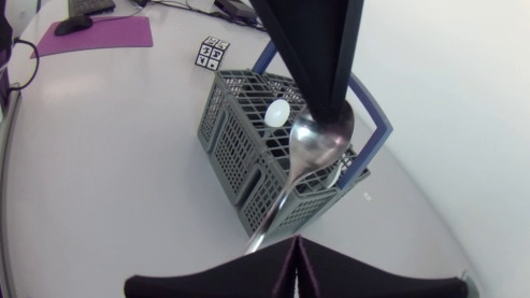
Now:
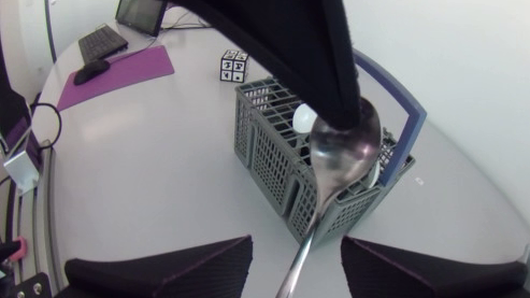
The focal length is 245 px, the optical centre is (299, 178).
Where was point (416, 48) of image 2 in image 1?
[387, 74]
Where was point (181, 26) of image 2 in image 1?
[168, 2]
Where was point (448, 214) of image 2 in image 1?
[391, 231]
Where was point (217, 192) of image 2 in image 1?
[175, 171]
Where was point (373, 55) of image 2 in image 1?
hidden
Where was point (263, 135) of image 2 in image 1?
[234, 121]
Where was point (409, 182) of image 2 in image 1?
[357, 195]
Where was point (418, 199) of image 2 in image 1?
[365, 212]
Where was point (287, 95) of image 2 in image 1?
[262, 89]
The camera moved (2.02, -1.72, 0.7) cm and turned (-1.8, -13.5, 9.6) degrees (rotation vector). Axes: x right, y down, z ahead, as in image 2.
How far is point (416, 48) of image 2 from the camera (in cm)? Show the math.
Same point in image 1: (387, 74)
Lens distortion: too large to triangulate
Estimated depth ~ 58.7 cm
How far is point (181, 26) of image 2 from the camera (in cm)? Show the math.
Same point in image 1: (168, 2)
Lens distortion: too large to triangulate
Estimated depth ~ 78.7 cm
